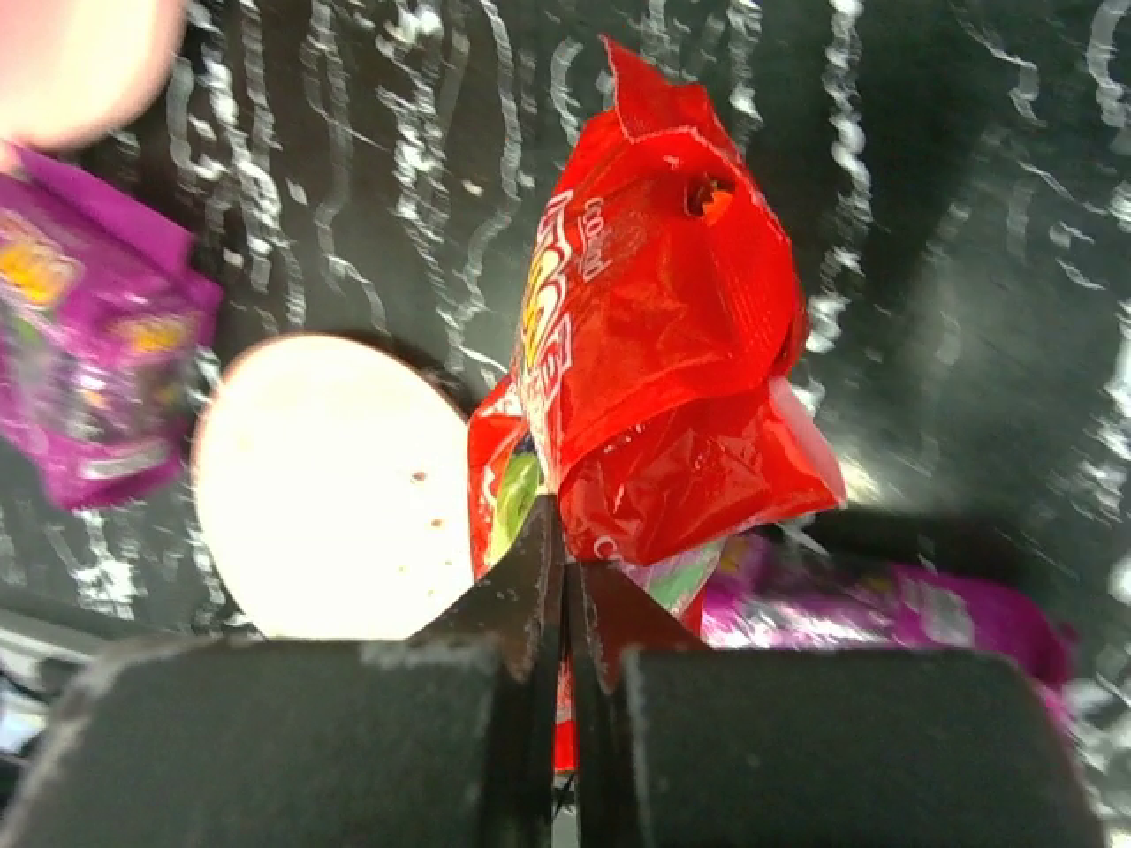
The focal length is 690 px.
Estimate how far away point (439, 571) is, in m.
0.369
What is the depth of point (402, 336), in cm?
35.1
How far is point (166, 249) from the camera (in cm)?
35.3
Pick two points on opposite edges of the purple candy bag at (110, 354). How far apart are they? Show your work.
Physical span ≈ 17.4 cm
Opposite edges: (110, 188), (110, 502)
Span in the image = 502 - 188 = 314 px
